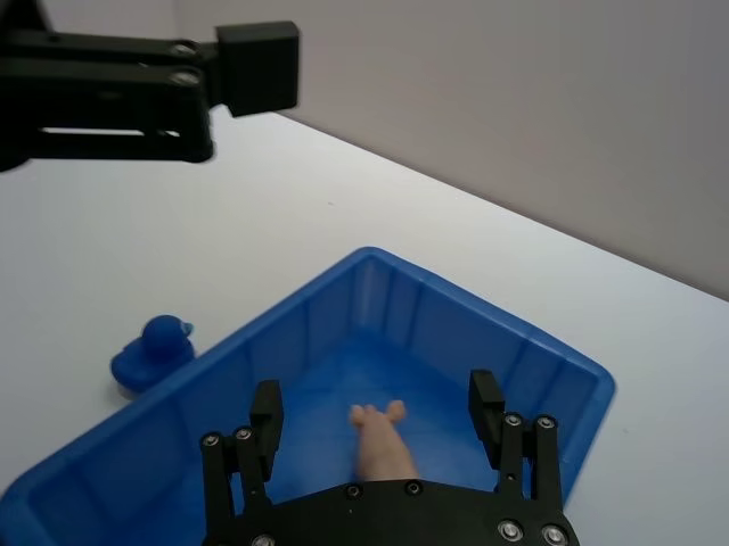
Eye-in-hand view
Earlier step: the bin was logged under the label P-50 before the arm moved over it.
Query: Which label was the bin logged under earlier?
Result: The bin was logged under the label P-50.
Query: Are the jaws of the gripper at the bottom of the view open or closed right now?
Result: Open
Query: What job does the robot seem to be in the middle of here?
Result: Sorting toys into or out of a bin
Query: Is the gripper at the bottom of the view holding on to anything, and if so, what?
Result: Nothing visible between its fingertips
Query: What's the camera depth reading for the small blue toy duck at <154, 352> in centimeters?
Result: roughly 28.0 cm
